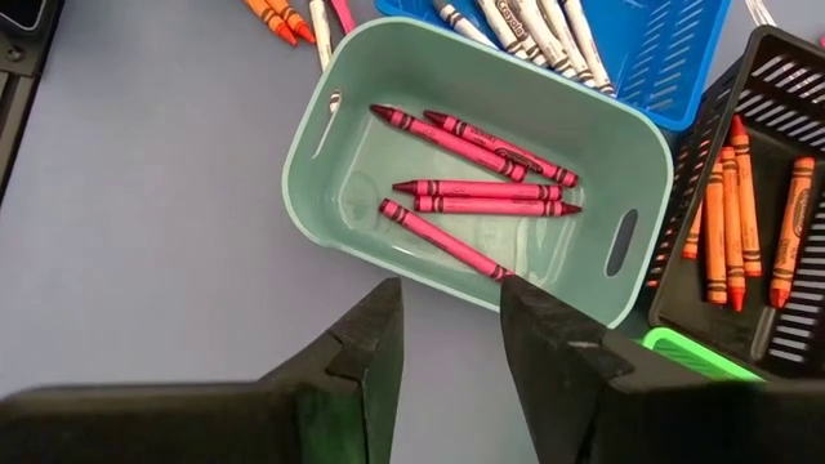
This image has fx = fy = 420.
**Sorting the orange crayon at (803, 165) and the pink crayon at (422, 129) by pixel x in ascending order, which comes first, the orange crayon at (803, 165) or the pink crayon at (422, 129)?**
The pink crayon.

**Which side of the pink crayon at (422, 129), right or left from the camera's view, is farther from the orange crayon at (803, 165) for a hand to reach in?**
Left.

